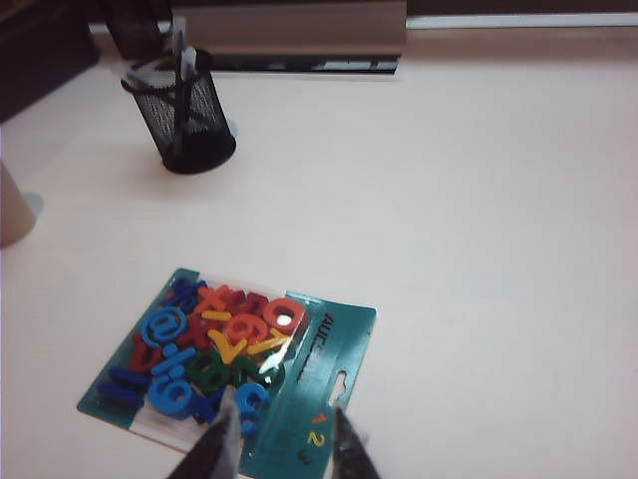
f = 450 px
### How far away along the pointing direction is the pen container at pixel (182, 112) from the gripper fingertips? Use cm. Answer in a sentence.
The along-axis distance from the fingertips to the pen container at pixel (182, 112) works out to 37.7 centimeters.

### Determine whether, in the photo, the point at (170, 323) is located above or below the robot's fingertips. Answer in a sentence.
The point at (170, 323) appears above the robot's fingertips in the photo.

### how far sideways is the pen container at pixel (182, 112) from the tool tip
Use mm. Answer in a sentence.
For the fingers to line up with the pen container at pixel (182, 112), the hand should shift 137 millimeters to the left.

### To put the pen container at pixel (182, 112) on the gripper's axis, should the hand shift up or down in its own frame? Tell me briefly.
Go down.

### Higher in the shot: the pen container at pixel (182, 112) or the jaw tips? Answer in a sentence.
In the shot, the pen container at pixel (182, 112) appears higher than the jaw tips.

